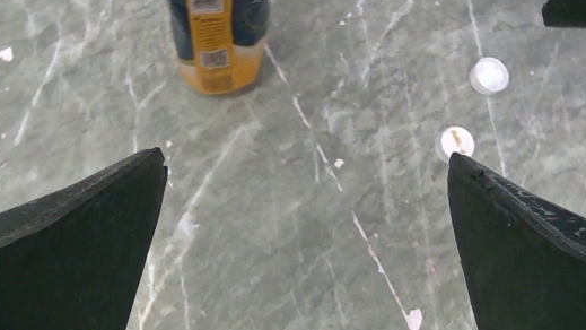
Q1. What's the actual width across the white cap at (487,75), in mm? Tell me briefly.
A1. The white cap at (487,75): about 33 mm.

